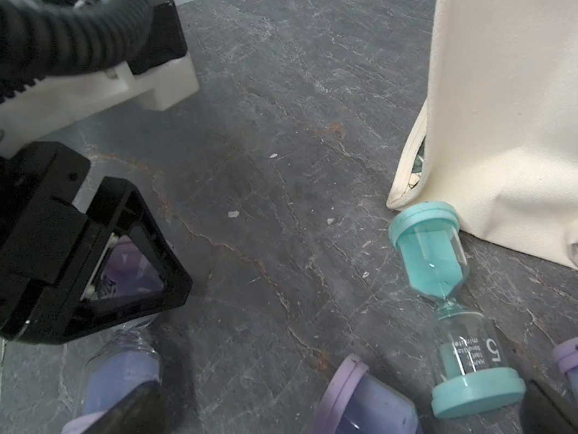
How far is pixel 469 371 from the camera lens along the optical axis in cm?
15.6

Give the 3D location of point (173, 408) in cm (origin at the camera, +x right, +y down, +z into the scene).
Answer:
(-5.9, 9.5, 21.2)

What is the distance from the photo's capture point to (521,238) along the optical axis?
215mm

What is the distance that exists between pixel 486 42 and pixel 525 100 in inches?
1.67

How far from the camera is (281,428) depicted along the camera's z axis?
195 mm

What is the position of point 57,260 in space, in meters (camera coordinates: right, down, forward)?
(-0.085, 0.015, 0.152)

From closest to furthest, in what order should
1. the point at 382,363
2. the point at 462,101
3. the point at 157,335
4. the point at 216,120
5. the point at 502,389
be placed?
the point at 502,389 < the point at 462,101 < the point at 382,363 < the point at 157,335 < the point at 216,120

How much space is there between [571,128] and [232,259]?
21.5 cm

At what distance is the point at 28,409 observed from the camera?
228mm

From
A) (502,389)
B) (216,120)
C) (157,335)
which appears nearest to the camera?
(502,389)

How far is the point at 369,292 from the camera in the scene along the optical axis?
0.740 ft

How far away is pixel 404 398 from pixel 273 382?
0.248 ft

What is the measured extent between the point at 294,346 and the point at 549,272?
165 millimetres

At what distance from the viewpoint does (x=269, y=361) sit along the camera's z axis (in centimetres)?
21.5

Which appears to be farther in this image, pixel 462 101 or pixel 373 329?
pixel 373 329

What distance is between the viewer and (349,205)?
0.27 meters

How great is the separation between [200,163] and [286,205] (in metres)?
0.09

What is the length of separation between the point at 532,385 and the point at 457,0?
134mm

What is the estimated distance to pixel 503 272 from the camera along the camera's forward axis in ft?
0.71

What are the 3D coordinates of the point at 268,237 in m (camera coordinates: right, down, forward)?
(-0.012, 0.013, 0.263)

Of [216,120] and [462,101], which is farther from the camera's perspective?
[216,120]

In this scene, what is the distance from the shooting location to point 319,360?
21.0cm

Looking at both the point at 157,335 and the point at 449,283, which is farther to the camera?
the point at 157,335
